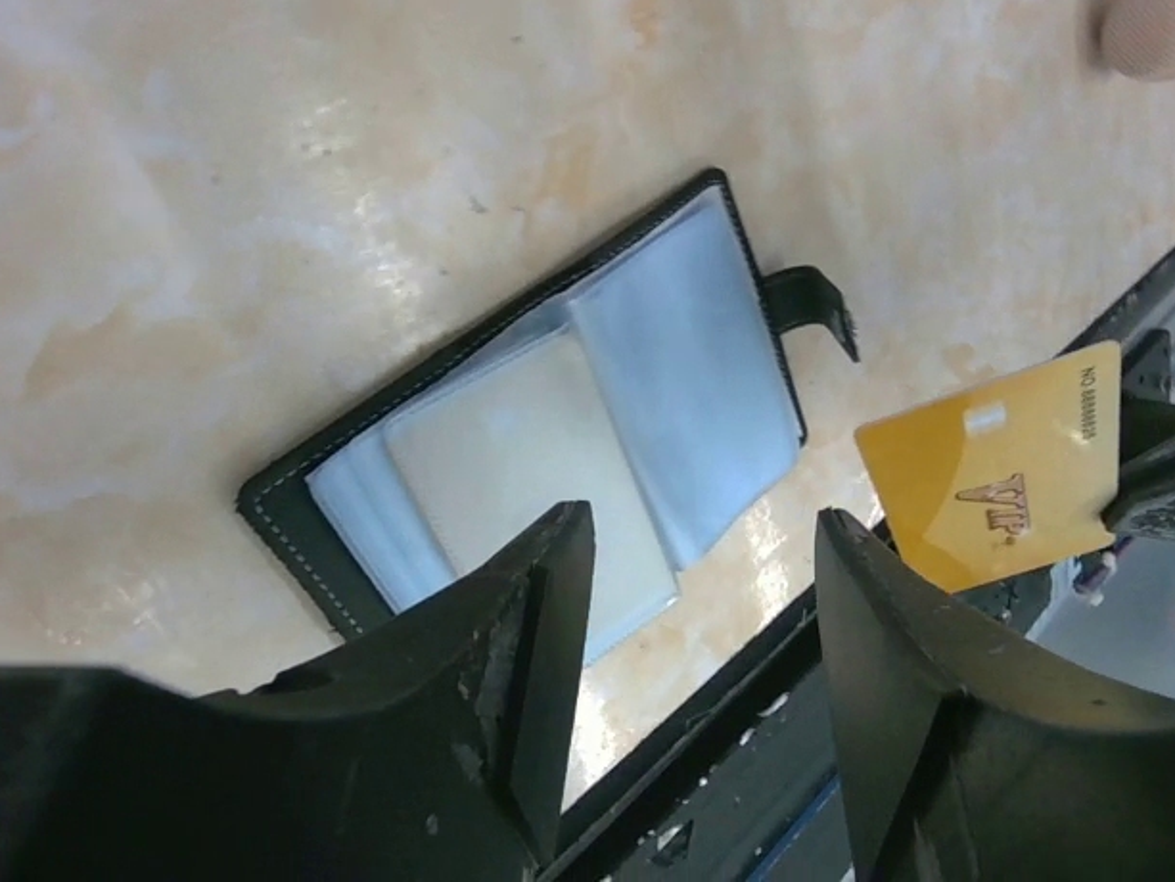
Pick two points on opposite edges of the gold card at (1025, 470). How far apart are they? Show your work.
Actual size ≈ 5.3 cm
Endpoints: (887, 520), (1119, 438)
Apparent size = sqrt((1119 - 887)^2 + (520 - 438)^2) = 246 px
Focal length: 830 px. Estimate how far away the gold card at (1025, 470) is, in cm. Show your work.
Depth = focal length * actual size / apparent size = 830 * 5.3 / 246 = 17.9 cm
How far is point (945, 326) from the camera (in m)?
0.36
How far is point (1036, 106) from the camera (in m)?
0.38
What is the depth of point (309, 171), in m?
0.17
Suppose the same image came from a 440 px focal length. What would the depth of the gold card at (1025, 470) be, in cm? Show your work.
Depth = focal length * actual size / apparent size = 440 * 5.3 / 246 = 9.5 cm
